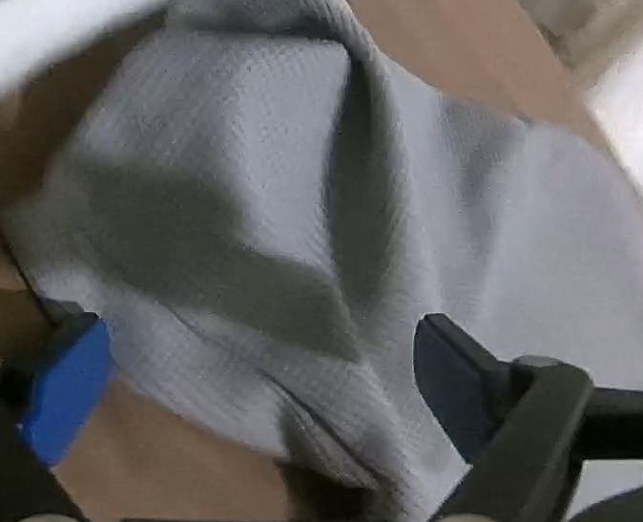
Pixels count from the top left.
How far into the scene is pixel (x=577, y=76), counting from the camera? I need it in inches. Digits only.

25.6

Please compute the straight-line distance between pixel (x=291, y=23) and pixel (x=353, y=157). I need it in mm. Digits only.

44

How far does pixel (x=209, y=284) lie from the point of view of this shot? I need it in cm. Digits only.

16.3

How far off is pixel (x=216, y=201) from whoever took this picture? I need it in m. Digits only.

0.170

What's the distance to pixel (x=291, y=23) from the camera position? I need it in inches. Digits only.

8.0

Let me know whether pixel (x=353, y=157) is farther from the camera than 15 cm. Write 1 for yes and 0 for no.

1

